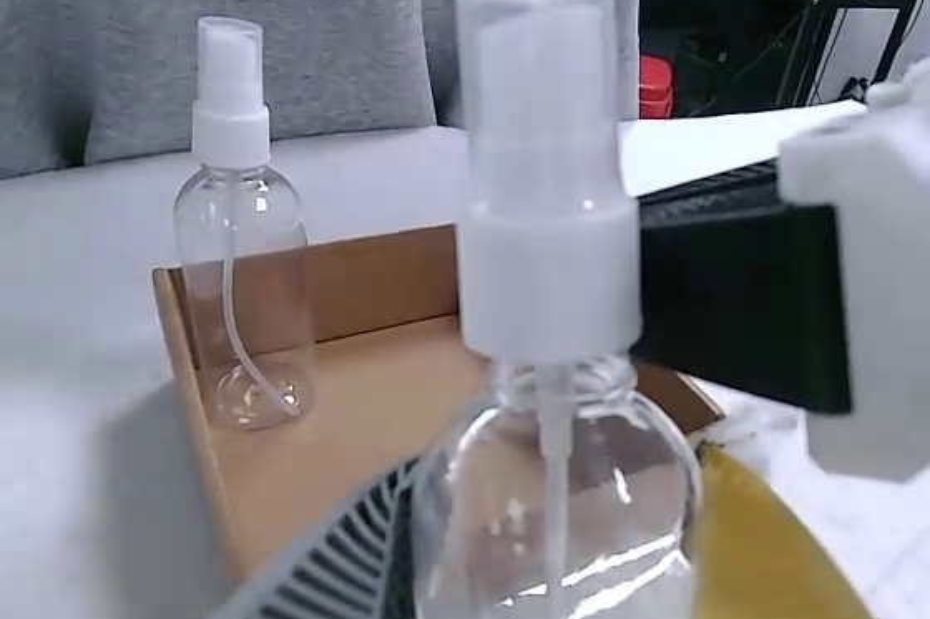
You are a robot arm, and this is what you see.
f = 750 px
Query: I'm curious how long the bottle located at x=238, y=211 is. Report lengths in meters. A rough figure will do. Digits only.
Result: 0.15
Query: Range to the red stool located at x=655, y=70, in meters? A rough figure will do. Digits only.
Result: 1.55
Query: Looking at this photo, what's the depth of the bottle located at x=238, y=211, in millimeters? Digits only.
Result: 235
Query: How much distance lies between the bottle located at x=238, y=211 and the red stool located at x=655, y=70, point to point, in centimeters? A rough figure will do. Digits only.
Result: 143
